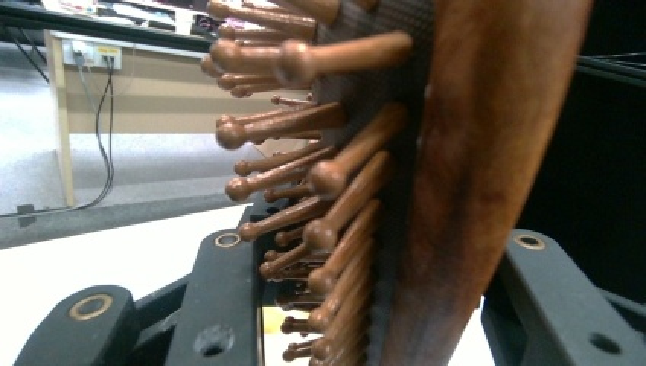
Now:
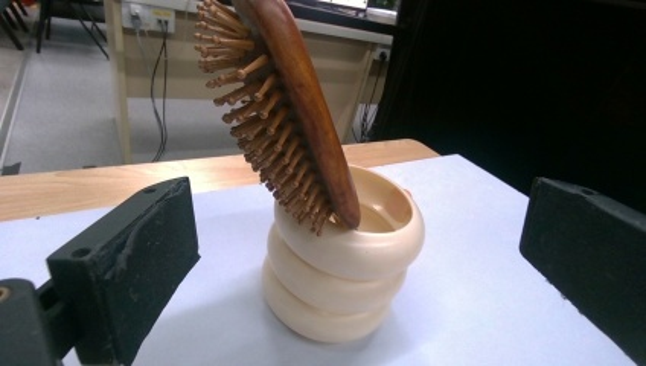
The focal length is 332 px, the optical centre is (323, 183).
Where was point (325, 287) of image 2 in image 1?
out of view
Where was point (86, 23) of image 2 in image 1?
[24, 47]
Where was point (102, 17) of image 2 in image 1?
[43, 43]
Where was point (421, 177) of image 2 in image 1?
hidden
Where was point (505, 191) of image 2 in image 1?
hidden
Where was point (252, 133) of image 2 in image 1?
moved
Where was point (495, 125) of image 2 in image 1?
hidden
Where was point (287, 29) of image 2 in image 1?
moved
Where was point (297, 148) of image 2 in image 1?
moved
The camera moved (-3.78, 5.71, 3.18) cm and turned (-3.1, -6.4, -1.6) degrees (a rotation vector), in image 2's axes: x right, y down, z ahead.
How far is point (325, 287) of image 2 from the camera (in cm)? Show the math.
Same point in image 1: out of view, so can't triangulate
Estimated depth ≈ 20.4 cm
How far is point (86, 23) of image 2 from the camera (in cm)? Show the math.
Same point in image 1: (24, 47)
Lens distortion: small
Corrected for the turn = (24, 47) rotated by (3.1, 6.4, 1.6) degrees = (83, 31)
Shift in y = 31 - 23 = 8 px, too small to triangulate
Estimated depth ≈ 280.3 cm
